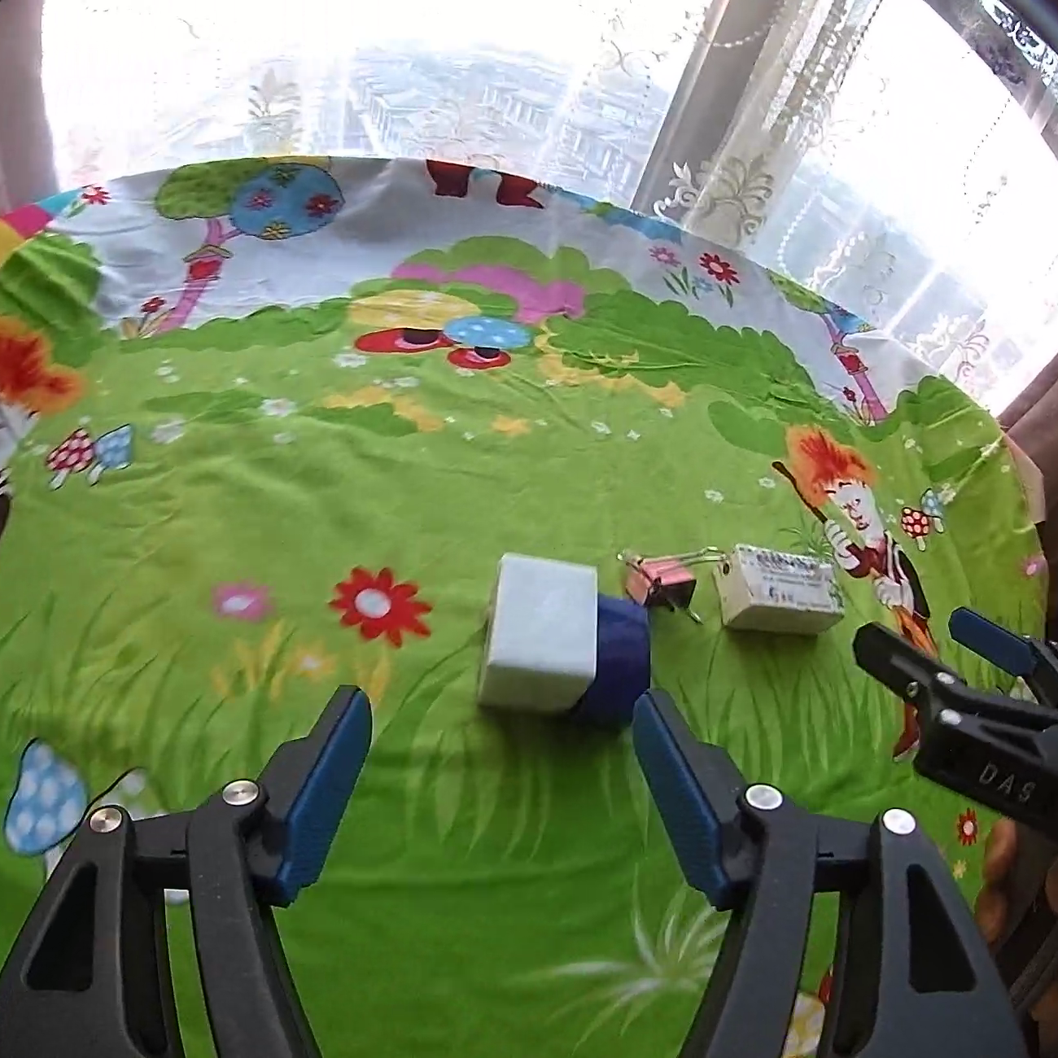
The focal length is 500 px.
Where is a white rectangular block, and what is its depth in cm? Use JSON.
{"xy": [542, 640], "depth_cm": 15.2}
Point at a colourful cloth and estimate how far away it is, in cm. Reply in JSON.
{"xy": [275, 409], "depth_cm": 23.7}
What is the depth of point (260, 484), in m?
0.212
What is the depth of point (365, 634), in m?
0.188
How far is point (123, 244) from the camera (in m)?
0.255
